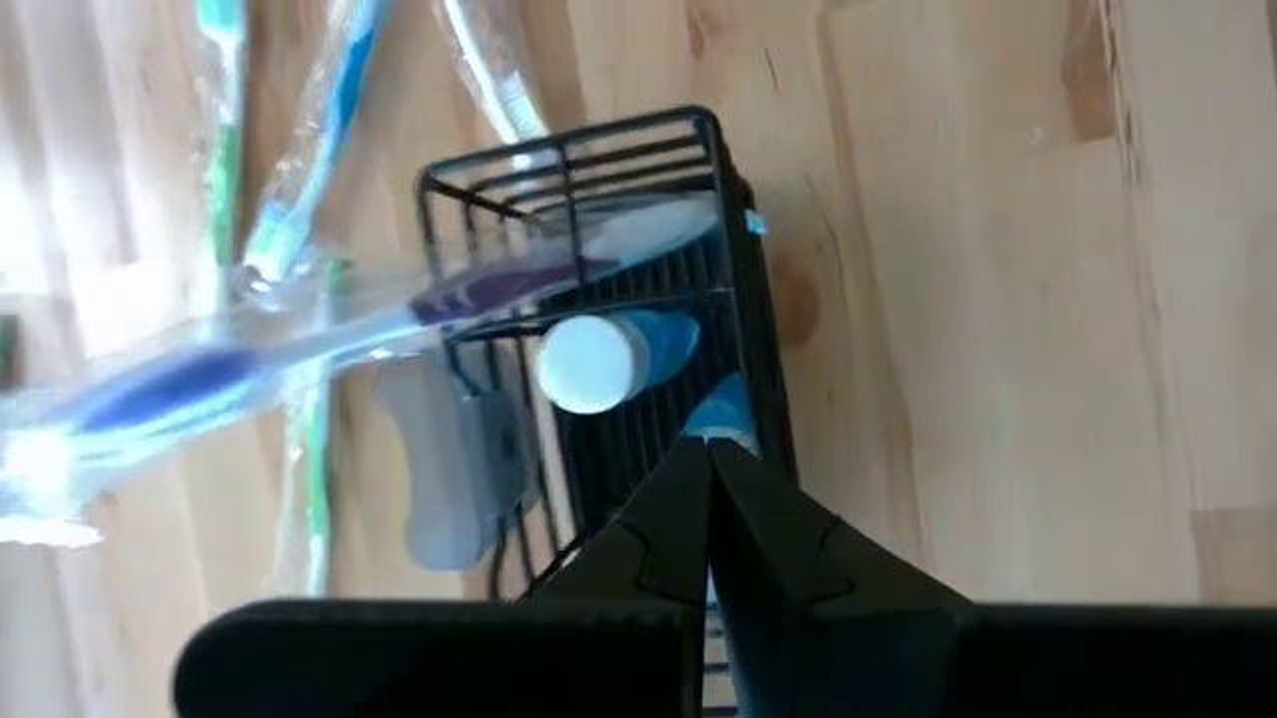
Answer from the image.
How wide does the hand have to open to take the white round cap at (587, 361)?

23 mm

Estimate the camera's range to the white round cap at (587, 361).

147 mm

